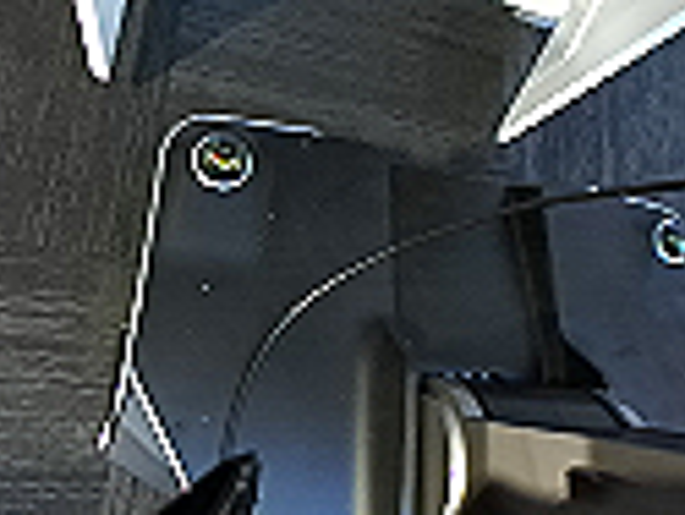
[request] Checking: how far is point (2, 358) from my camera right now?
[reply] 58.4 cm.
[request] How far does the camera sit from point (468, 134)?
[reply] 88.9 cm.
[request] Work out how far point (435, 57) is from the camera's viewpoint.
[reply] 89.9 cm.
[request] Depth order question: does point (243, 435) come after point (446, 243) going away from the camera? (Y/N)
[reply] N.
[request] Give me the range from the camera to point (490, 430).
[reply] 32.9 cm.
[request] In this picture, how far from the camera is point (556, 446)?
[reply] 29.1 cm.
